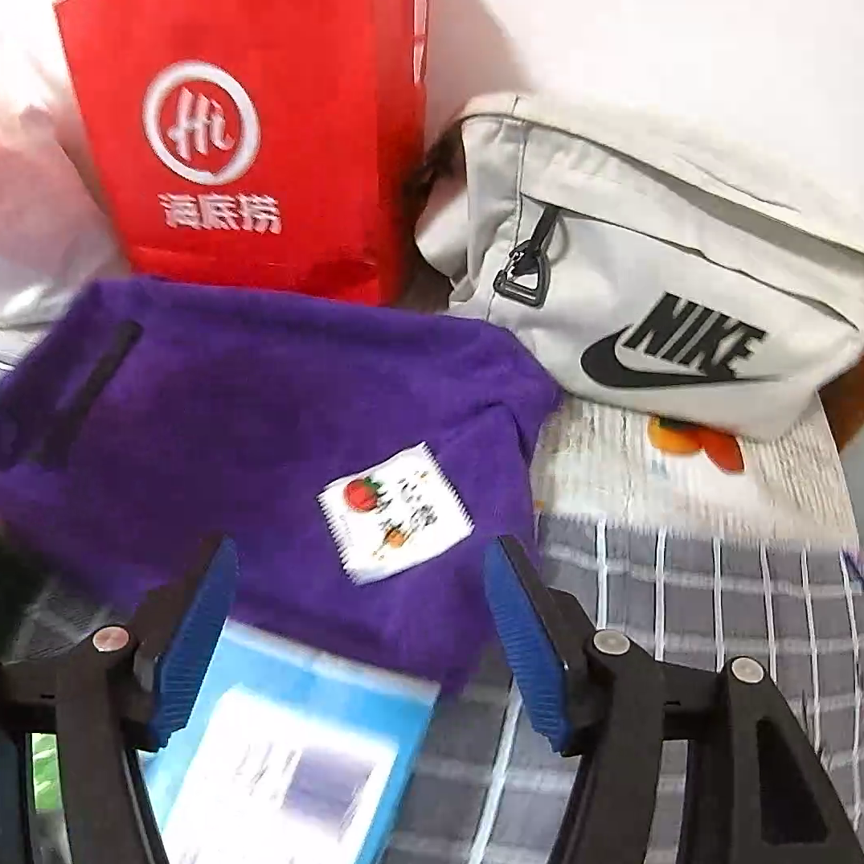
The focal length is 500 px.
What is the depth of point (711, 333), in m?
0.237
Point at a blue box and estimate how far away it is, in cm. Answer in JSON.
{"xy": [287, 755], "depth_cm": 13.8}
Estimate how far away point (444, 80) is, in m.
0.305
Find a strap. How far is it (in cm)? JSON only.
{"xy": [96, 394], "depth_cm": 32.1}
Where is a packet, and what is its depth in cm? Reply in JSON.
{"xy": [396, 513], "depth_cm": 24.8}
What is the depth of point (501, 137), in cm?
24.1
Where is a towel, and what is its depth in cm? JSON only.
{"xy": [254, 415], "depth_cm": 30.5}
